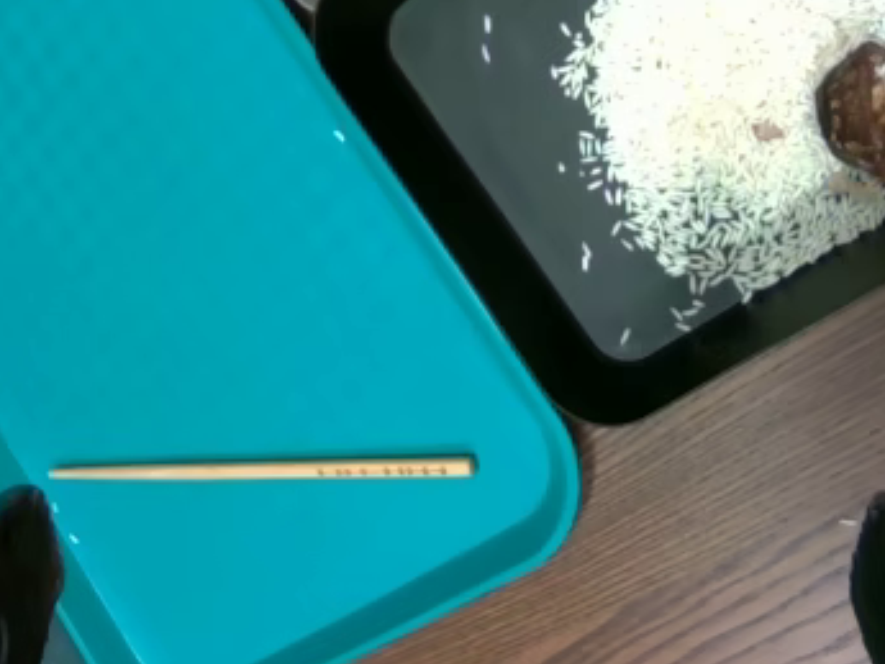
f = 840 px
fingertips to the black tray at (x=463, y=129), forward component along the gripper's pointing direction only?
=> Looks like 9.4 inches.
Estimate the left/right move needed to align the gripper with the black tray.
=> Around 0.1 inches right.
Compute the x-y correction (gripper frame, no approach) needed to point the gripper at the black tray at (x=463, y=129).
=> It's 0.1 inches right and 1.1 inches down.
